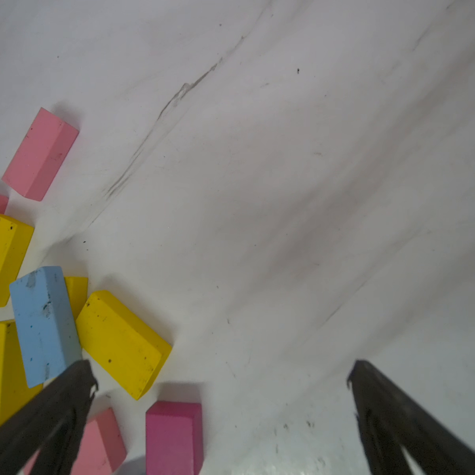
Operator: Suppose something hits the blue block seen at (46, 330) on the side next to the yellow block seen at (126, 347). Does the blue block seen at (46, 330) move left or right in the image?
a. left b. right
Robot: a
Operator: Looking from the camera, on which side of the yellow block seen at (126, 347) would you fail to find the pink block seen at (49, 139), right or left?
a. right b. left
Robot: a
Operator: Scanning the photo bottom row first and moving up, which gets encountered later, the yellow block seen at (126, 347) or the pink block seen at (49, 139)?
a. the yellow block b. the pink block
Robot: b
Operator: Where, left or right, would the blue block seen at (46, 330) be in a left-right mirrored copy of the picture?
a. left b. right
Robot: b
